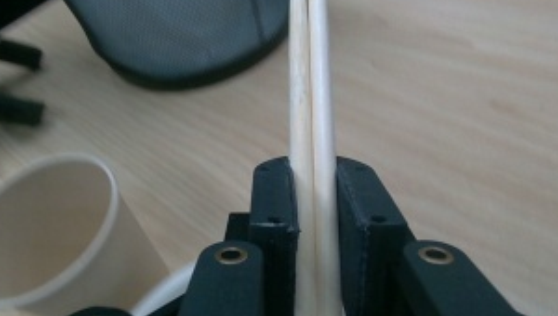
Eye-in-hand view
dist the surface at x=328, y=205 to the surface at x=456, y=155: 18.9 centimetres
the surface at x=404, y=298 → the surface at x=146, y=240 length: 16.3 centimetres
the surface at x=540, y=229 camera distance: 21.2 centimetres
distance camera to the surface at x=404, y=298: 7.1 centimetres
